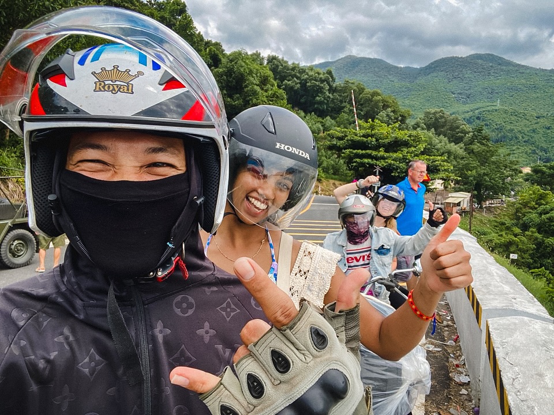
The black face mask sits 69.2 cm from the camera.
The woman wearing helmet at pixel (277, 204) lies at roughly 106.0 cm from the camera.
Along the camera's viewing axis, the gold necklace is 106.4 cm out.
